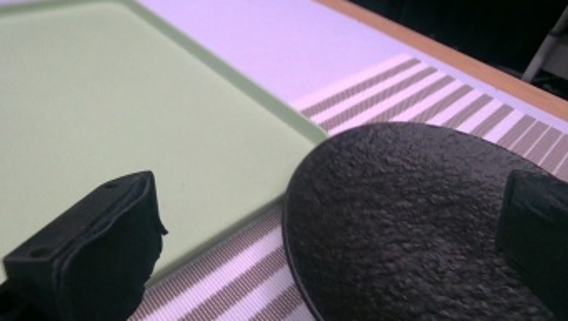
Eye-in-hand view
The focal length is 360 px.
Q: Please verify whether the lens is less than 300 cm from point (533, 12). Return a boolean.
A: True
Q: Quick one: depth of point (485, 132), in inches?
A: 12.8 in.
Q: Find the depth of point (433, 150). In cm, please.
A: 27.0 cm.
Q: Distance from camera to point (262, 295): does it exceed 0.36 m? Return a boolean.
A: False
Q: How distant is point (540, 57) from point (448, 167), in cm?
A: 151.4 cm.
